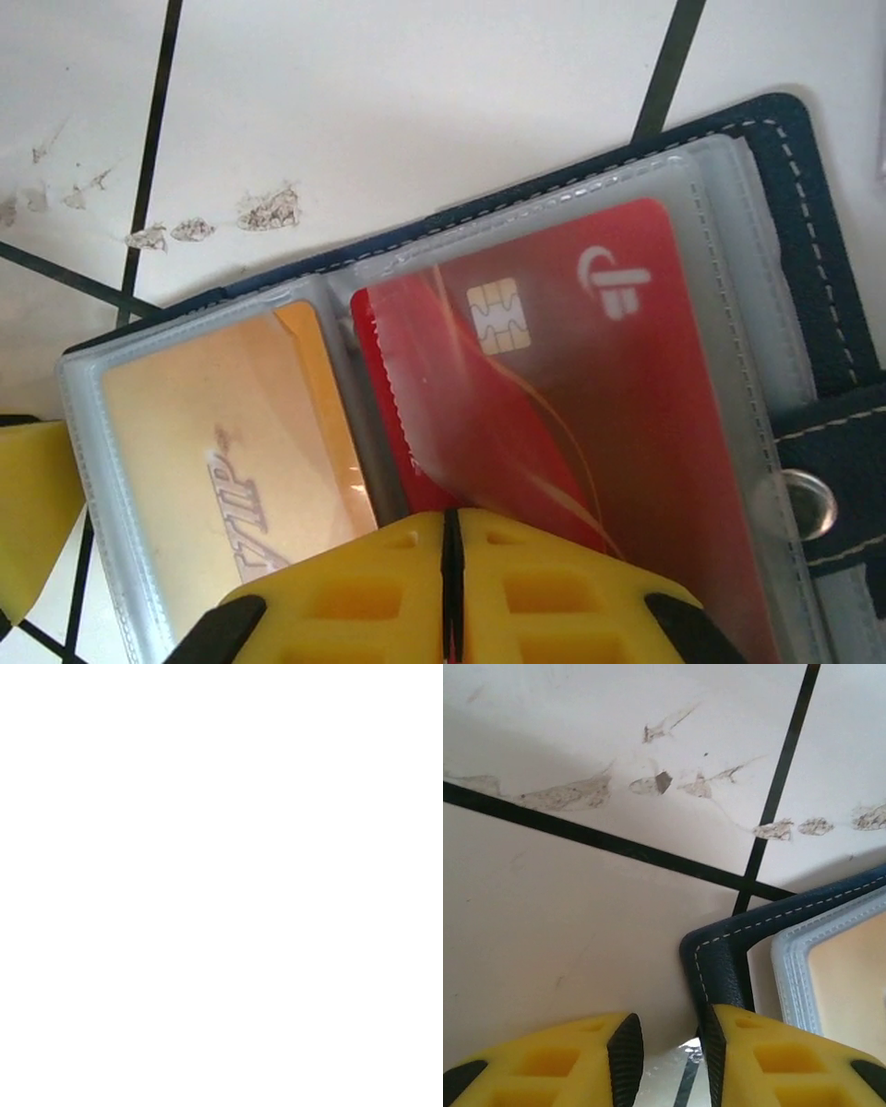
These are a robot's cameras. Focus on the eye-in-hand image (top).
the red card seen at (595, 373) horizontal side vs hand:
Right
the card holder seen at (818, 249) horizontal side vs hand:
Right
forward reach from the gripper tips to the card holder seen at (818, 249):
0.7 centimeters
